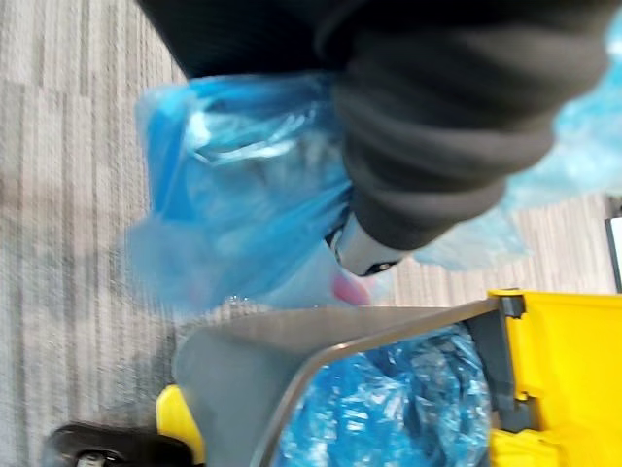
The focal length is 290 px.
Point (49, 218) sits 40.6 centimetres from the camera.
The bag at pixel (232, 185) sits 9.3 centimetres from the camera.
Point (441, 129) sits 4.8 centimetres from the camera.
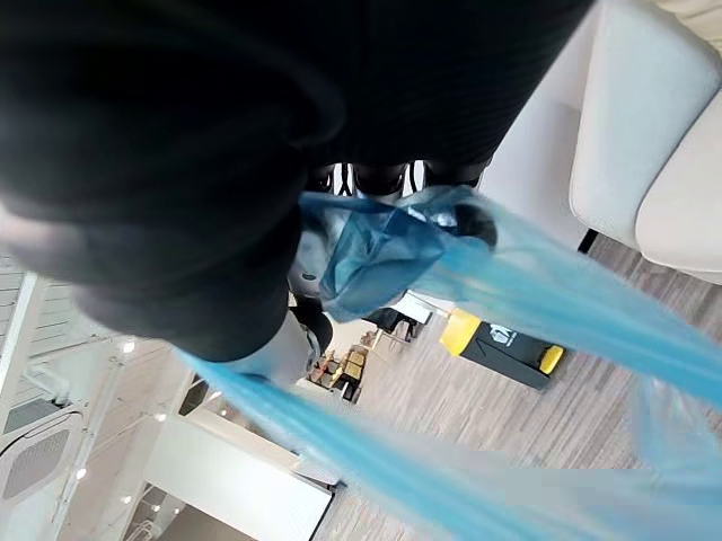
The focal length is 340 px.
Point (305, 241) sits 10.3 centimetres from the camera.
Point (561, 24) sits 4.9 centimetres from the camera.
Point (542, 330) sits 10.2 centimetres from the camera.
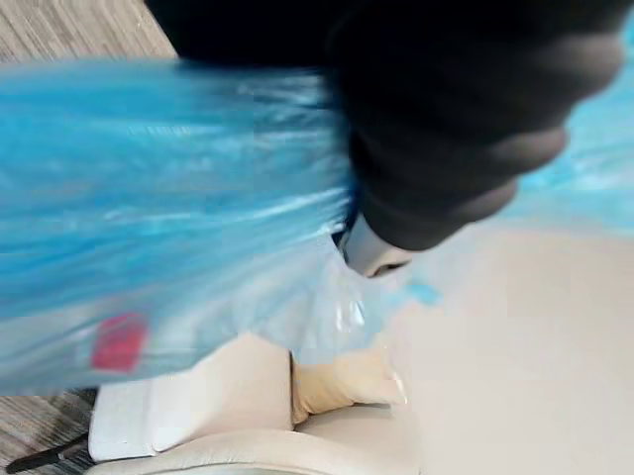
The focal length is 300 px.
Point (15, 125) sits 6.3 centimetres from the camera.
The bag at pixel (149, 197) sits 7.2 centimetres from the camera.
Point (52, 160) sits 6.7 centimetres from the camera.
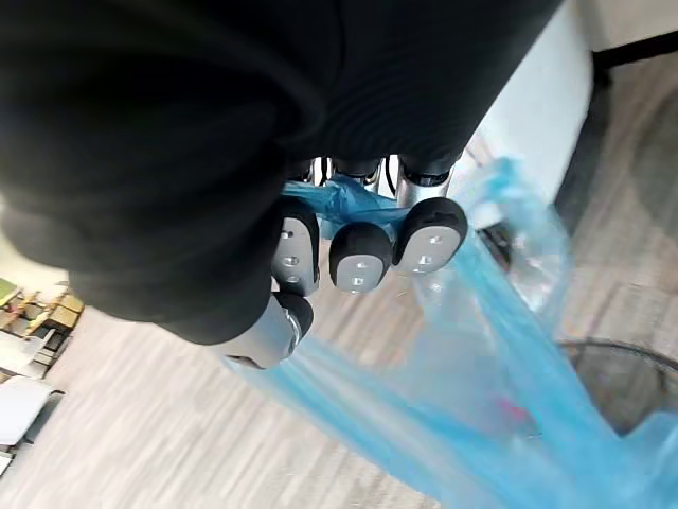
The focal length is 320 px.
Point (262, 343) sits 8.9 centimetres from the camera.
Point (570, 59) sits 58.2 centimetres from the camera.
Point (219, 473) sits 95.6 centimetres from the camera.
